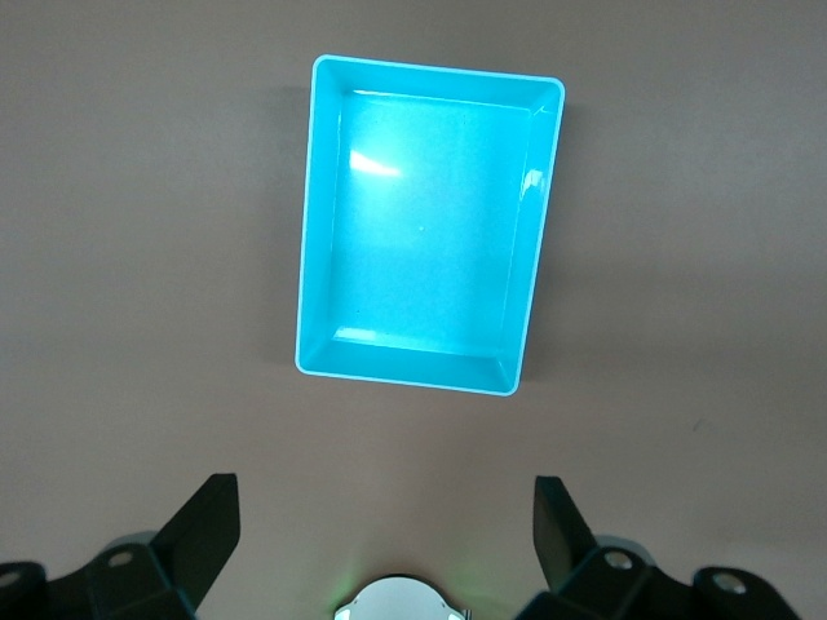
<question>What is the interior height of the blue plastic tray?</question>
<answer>0.098 m.</answer>
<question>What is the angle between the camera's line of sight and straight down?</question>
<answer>13°.</answer>
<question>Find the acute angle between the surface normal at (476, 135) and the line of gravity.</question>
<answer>1°.</answer>
